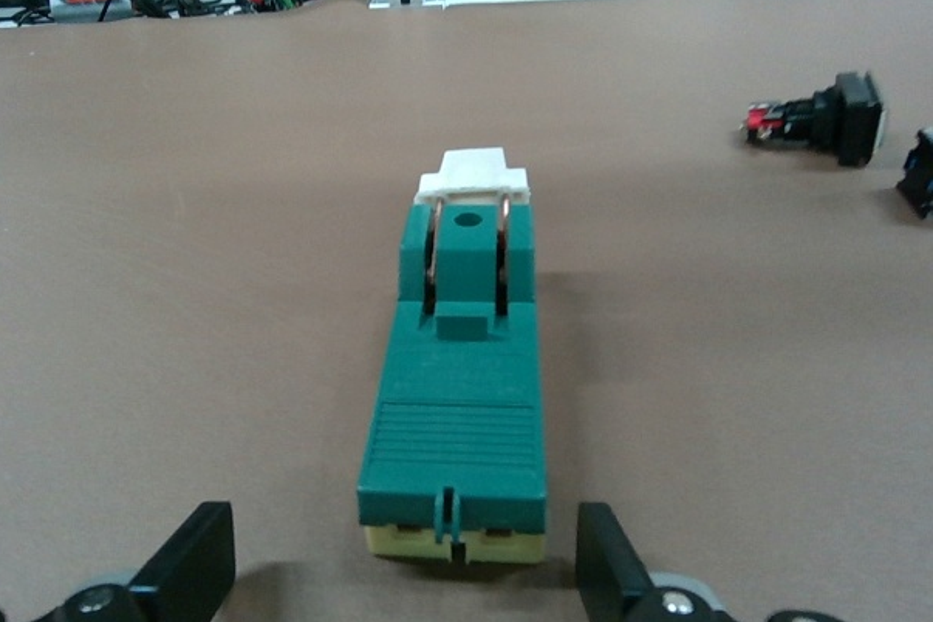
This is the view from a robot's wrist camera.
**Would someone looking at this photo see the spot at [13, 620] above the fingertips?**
No.

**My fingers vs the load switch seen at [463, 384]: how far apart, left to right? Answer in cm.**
1.6 centimetres right, more or less.

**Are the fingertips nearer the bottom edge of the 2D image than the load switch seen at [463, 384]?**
Yes.

